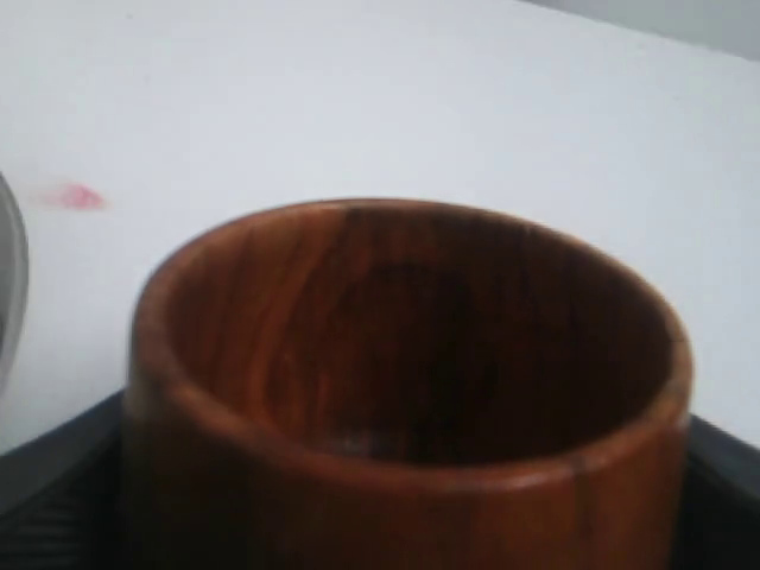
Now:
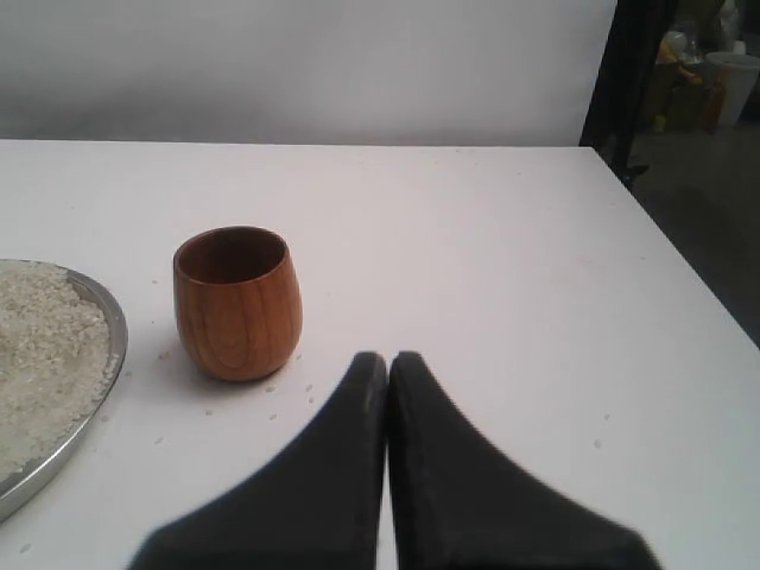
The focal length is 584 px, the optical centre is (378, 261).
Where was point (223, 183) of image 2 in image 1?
[404, 43]
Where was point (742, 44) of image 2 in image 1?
out of view
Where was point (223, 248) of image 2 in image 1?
[357, 259]
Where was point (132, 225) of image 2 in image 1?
[219, 78]
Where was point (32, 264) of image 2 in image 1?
out of view
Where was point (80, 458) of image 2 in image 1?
out of view
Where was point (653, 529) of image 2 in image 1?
out of view
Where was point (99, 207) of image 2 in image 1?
[180, 27]
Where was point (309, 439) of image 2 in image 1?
on the gripper
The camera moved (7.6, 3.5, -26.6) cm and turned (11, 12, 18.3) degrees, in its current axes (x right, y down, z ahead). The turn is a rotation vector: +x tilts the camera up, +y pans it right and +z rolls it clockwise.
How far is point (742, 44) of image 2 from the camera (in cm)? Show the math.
In image 1: out of view, so can't triangulate
Estimated depth ~ 382.2 cm
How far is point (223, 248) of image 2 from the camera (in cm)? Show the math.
In image 1: (357, 259)
Lens distortion: small
With the camera's turn undone = (357, 259) rotated by (-11, -12, -18.3) degrees = (251, 400)
Shift in y = 400 - 248 = 152 px
Pixels from centre = 400 - 261 = 139 px
Depth = (focal length * move down - pixels from centre * move ahead) / shift = (584 * 3.5 - 139 * (-26.6)) / 152 = (2044 - (-3697.4)) / 152 = 5741.4 / 152 = 37.8 cm
